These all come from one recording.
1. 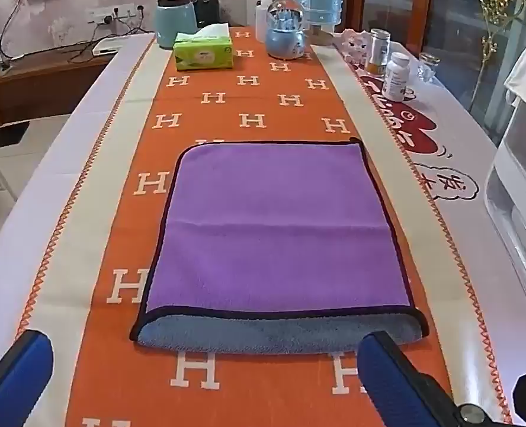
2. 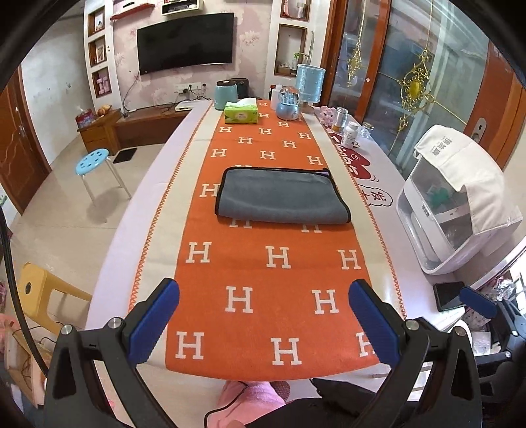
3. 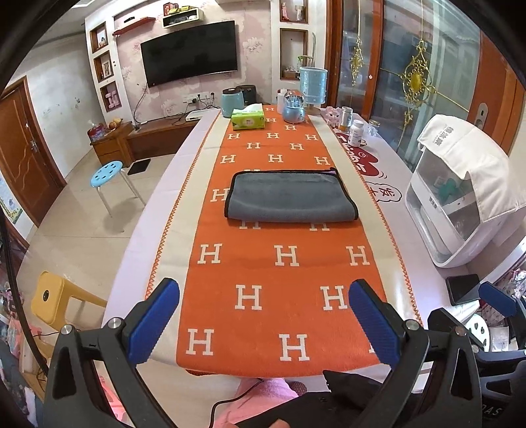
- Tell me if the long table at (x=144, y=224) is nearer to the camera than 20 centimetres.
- no
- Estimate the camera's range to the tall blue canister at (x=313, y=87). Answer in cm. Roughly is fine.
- 78 centimetres
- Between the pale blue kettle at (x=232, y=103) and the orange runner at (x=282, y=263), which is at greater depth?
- the pale blue kettle
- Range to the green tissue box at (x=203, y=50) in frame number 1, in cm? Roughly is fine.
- 76 centimetres
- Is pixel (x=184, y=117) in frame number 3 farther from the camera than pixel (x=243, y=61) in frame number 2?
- yes
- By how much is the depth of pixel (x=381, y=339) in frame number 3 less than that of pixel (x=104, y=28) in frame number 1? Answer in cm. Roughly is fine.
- 199 centimetres
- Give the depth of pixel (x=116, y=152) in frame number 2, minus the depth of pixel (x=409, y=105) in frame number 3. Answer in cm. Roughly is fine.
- 136 centimetres
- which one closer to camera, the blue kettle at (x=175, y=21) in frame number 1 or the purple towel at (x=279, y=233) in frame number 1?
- the purple towel
